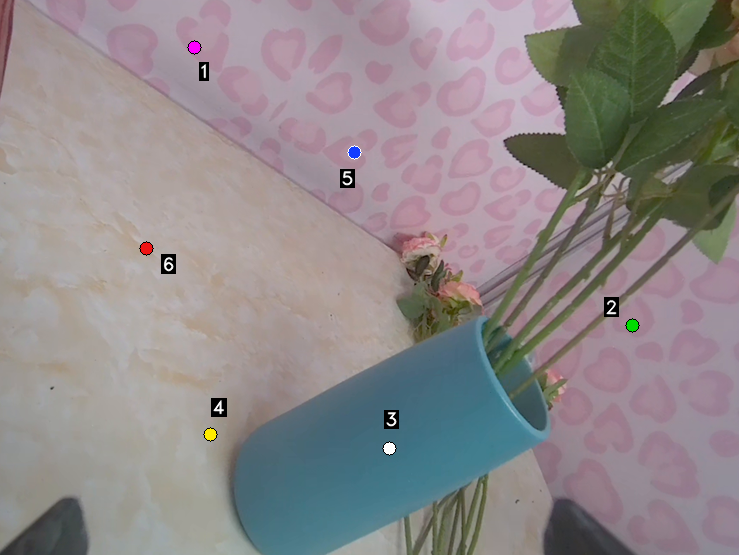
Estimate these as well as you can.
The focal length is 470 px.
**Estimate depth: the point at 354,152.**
Along the camera's viewing axis, the point at 354,152 is 722 millimeters out.

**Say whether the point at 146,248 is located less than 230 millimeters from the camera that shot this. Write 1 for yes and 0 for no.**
0

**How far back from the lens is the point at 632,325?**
From the viewpoint of this photo, the point at 632,325 is 872 millimeters away.

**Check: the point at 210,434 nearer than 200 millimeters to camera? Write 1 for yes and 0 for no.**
0

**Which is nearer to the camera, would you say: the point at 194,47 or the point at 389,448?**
From the camera's viewpoint, the closer of the point at 194,47 and the point at 389,448 is the point at 389,448.

